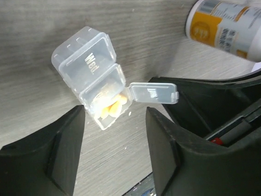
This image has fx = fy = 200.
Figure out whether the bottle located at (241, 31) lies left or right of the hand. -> right
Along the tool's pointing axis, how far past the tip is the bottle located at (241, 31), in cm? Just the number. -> 7.5
